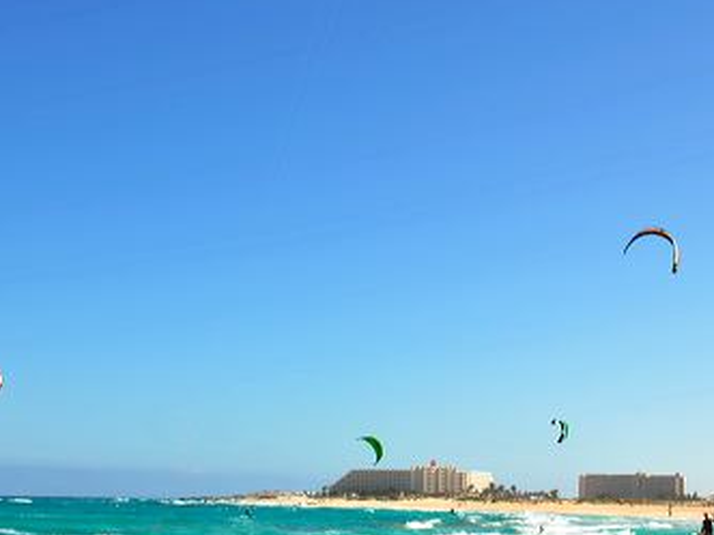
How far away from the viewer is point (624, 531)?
62840 mm

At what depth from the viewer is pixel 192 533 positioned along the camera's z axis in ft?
189

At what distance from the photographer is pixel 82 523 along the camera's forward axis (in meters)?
75.0

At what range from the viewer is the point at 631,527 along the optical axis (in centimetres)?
7069
